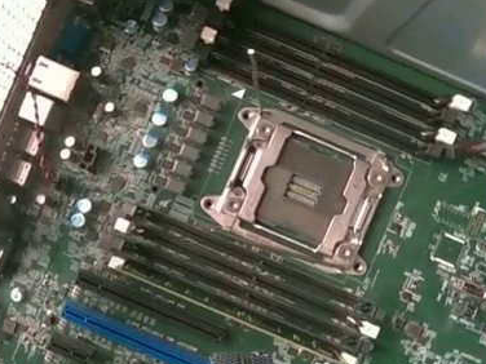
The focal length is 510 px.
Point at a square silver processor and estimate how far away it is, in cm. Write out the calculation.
Location: (304, 190)
Opposite edges: (237, 165), (371, 219)
Size in pixels = √((371 - 237)² + (219 - 165)²) = 144 px
Physical size ≈ 8.3 cm
Depth = focal length · physical size / size in pixels = 510 · 8.3 / 144 = 29.4 cm
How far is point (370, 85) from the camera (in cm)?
29.6
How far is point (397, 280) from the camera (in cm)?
29.7
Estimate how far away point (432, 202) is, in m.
0.30
